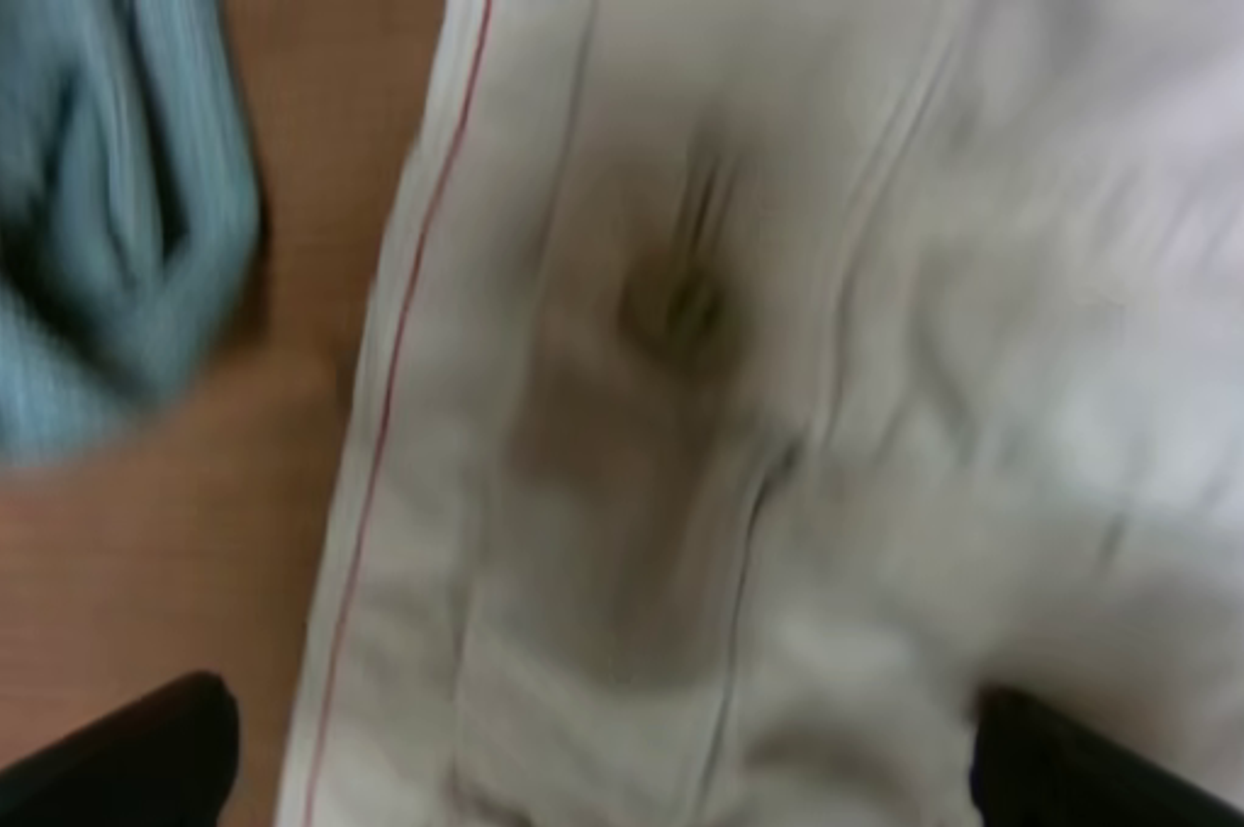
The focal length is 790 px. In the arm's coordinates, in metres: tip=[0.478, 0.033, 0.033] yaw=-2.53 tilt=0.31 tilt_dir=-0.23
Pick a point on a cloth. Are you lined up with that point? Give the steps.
Cloth: pixel (42, 186)
Going straight down, the gripper lands at: (650, 601)
Offset right in the image ≈ -0.079 m
Offset up in the image ≈ 0.064 m
Image right, in the arm's axes = (cos(yaw), sin(yaw)) = (cos(-2.53), sin(-2.53)) = (-0.819, -0.574)
Image up, in the arm's axes = (-sin(yaw), cos(yaw)) = (0.574, -0.819)
Move = offset right × image right + offset up × image up = -0.079 × (-0.819, -0.574) + 0.064 × (0.574, -0.819) = (0.101, -0.007) m
Goal = tip + move = (0.478, 0.033) + (0.101, -0.007) = (0.579, 0.026) m
Distance to move = √(0.101² + (-0.007)²) = 0.101 m
Lined up (within 0.02 m)? 0.101 ≥ 0.02, so no
